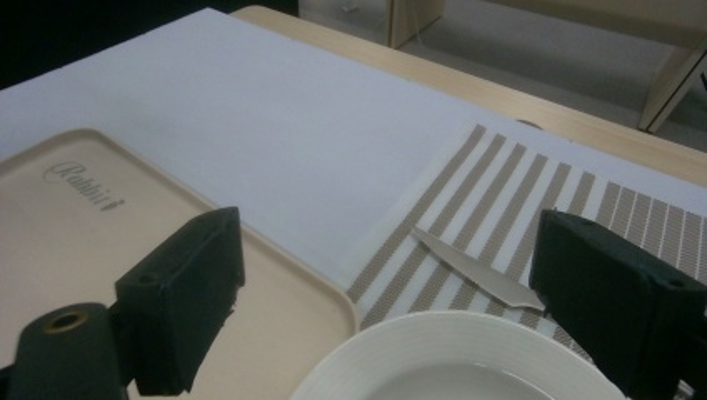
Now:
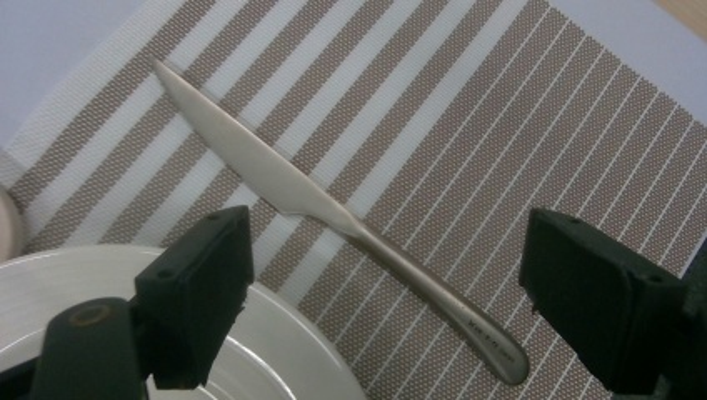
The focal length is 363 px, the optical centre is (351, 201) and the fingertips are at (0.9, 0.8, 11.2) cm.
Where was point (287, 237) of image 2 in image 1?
[516, 323]
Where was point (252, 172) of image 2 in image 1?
[483, 283]
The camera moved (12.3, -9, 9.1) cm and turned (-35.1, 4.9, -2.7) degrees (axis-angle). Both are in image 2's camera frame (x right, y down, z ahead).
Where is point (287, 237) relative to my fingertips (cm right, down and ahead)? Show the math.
In image 1: (516, 323)
Lens distortion: small
Corrected for the turn = (516, 323) rotated by (35.1, -4.9, 2.7) degrees = (476, 100)
Disparity in x = 476 - 287 = 189 px
Pixels from centre = 476 - 351 = 125 px
Depth = (focal length · move right - pixels from centre · move ahead) / disparity = (363 · 12.3 - 125 · 9.1) / 189 = (4464.9 - 1137.5) / 189 = 3327.4 / 189 = 17.6 cm
Right of the camera = (x - centre x) · depth / focal length = (287 - 351) · 17.6 / 363 = -3.1 cm
Down from the camera = (y - centre y) · depth / focal length = (237 - 201) · 17.6 / 363 = 1.7 cm
Offset = (right, down, depth) - fingertips = (-3.1, 1.7, 17.6) - (0.9, 0.8, 11.2) = (-4.0, 0.9, 6.4) cm
If I closed now, would that point be between the fingertips? no
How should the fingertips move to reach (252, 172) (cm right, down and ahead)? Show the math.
In image 1: (483, 283)
Lens distortion: small
Corrected for the turn = (483, 283) rotated by (35.1, -4.9, 2.7) degrees = (455, 58)
Disparity in x = 455 - 252 = 203 px
Pixels from centre = 455 - 351 = 104 px
Depth = (focal length · move right - pixels from centre · move ahead) / disparity = (363 · 12.3 - 104 · 9.1) / 203 = (4464.9 - 946.4) / 203 = 3518.5 / 203 = 17.3 cm
Right of the camera = (x - centre x) · depth / focal length = (252 - 351) · 17.3 / 363 = -4.7 cm
Down from the camera = (y - centre y) · depth / focal length = (172 - 201) · 17.3 / 363 = -1.4 cm
Offset = (right, down, depth) - fingertips = (-4.7, -1.4, 17.3) - (0.9, 0.8, 11.2) = (-5.6, -2.2, 6.1) cm
If I closed now, would that point be between the fingertips? no
